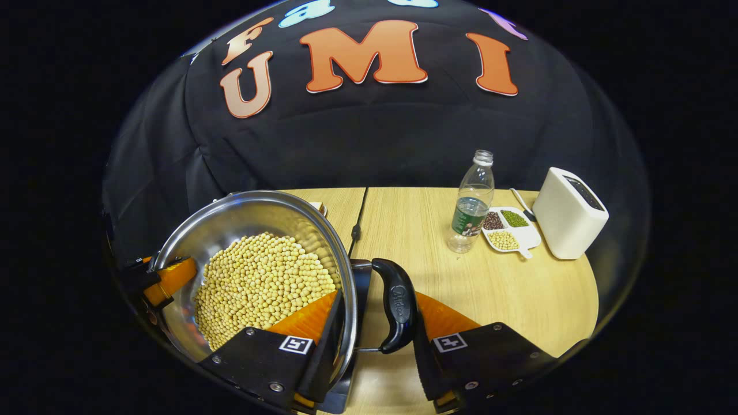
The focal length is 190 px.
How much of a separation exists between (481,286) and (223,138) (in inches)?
35.98

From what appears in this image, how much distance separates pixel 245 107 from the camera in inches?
16.05

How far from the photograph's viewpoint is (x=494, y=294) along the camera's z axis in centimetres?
22.4

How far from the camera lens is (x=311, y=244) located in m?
0.176

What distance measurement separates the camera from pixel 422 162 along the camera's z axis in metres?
0.537

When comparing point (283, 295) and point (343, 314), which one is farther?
point (283, 295)

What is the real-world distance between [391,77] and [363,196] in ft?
1.274

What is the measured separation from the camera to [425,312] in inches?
3.71

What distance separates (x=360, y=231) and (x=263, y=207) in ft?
0.797

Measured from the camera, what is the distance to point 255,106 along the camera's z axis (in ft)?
1.343

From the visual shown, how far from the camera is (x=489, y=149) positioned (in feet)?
1.519

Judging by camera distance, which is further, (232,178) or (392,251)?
(232,178)

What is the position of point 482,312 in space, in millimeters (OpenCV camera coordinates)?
(175, 177, 205)

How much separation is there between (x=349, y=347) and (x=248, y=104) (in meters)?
0.695

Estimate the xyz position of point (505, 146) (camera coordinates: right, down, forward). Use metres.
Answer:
(0.439, -0.239, 0.440)

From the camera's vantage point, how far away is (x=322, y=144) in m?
0.529

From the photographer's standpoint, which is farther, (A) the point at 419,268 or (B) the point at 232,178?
(B) the point at 232,178
